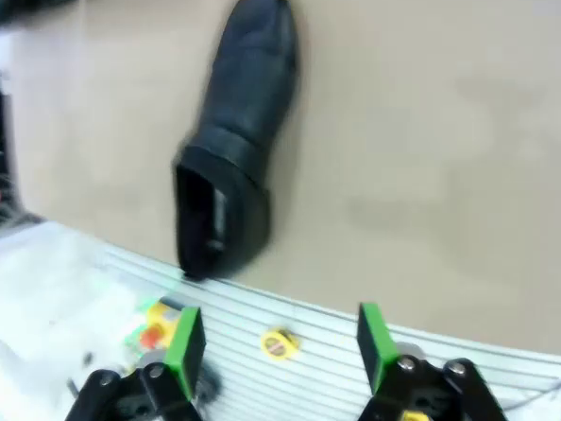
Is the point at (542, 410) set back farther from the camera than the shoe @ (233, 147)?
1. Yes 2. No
1

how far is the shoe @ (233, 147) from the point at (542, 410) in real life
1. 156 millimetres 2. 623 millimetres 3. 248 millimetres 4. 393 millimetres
2

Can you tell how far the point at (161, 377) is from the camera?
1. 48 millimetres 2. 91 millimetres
2

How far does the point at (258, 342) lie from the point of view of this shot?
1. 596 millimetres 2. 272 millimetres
1

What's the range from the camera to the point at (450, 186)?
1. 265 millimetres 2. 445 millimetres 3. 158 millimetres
1

